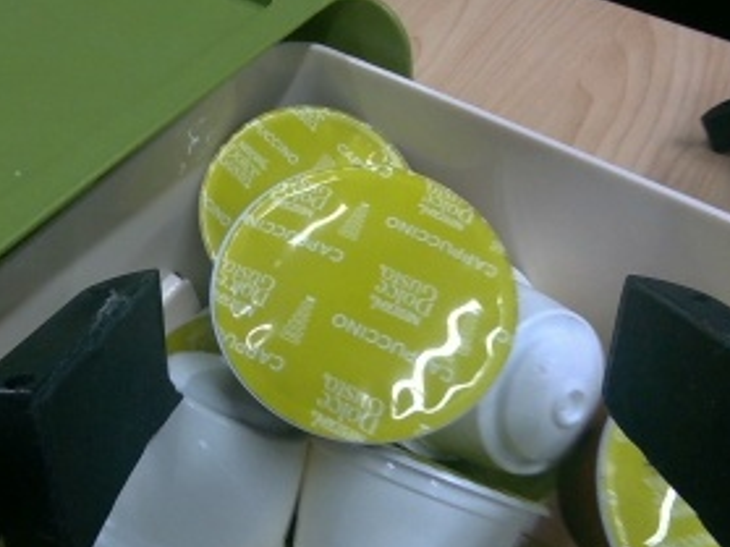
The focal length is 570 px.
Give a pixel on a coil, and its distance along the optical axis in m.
Can't see any coil.
Find a yellow-green foil-topped capsule and give the pixel.
(365, 302)
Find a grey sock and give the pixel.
Not visible.
